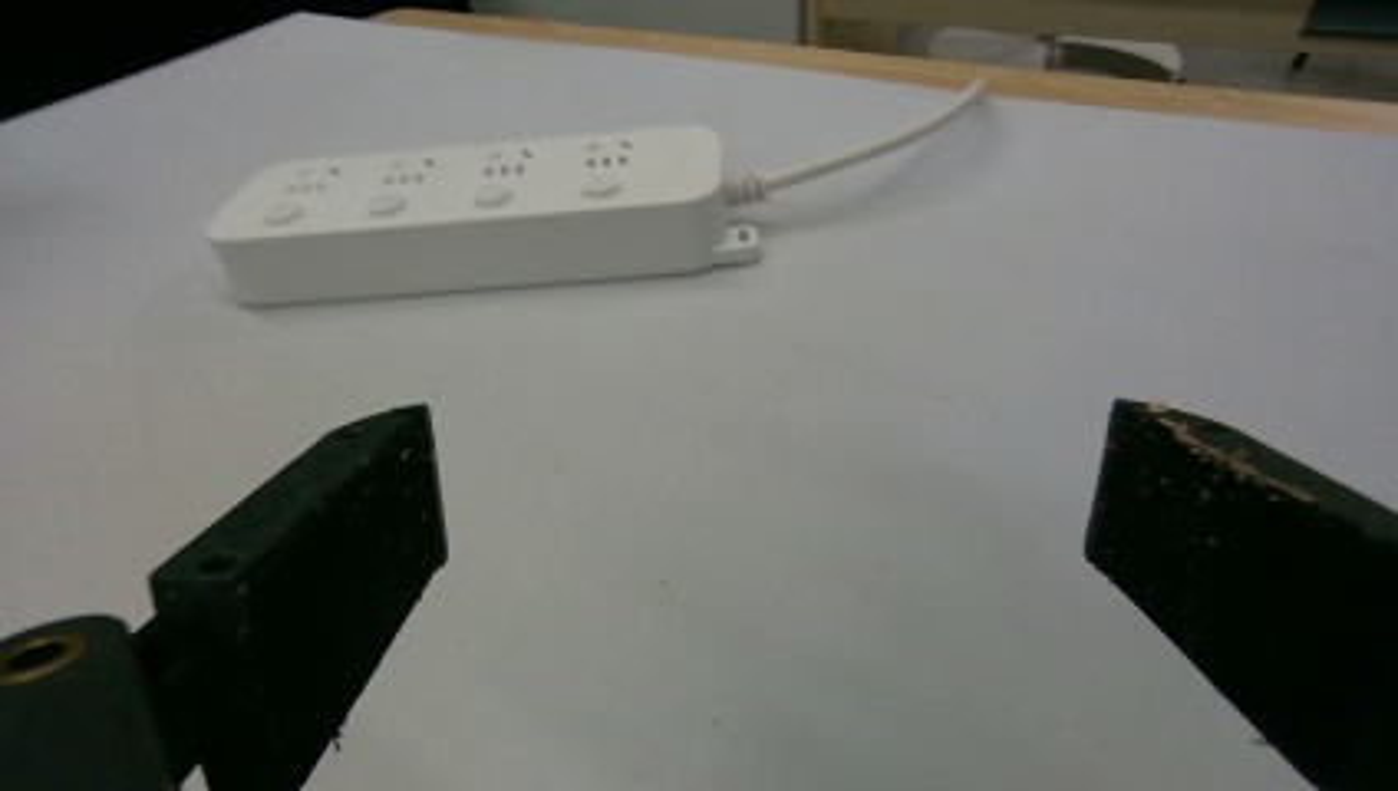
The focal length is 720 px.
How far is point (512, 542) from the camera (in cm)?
19.1
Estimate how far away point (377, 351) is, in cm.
25.9
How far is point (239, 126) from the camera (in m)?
0.447
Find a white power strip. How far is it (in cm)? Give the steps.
Pixel: (555, 209)
Edges: (212, 242), (725, 195)
Apparent size = √((725 - 212)² + (242 - 195)²) = 515 px
Physical size ≈ 19.4 cm
Distance from the camera = focal length × physical size / apparent size = 720 × 19.4 / 515 = 27.1 cm
